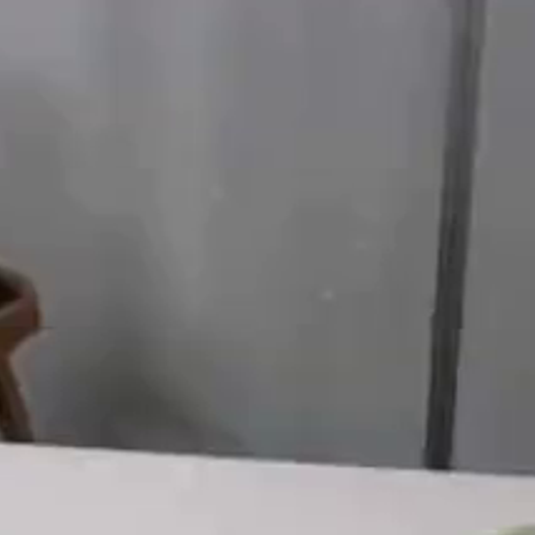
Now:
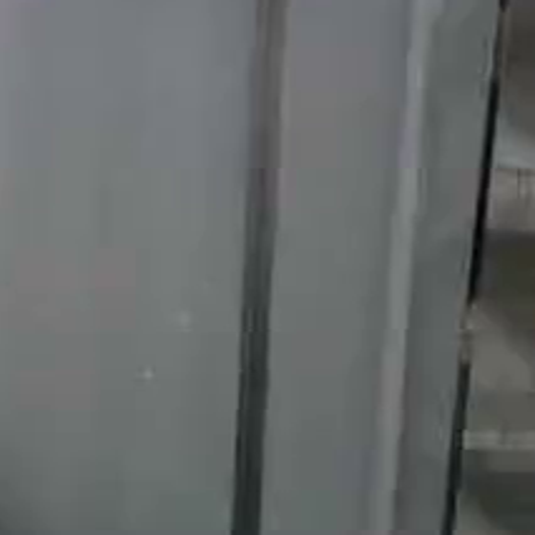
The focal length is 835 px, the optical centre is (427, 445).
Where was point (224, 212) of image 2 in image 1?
[426, 128]
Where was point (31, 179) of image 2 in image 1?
[244, 102]
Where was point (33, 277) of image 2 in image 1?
[246, 198]
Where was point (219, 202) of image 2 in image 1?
[422, 117]
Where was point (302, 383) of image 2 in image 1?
[499, 302]
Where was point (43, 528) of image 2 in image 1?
[254, 438]
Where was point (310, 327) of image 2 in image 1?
[508, 245]
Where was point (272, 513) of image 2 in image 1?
[465, 432]
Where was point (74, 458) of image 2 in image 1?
[281, 373]
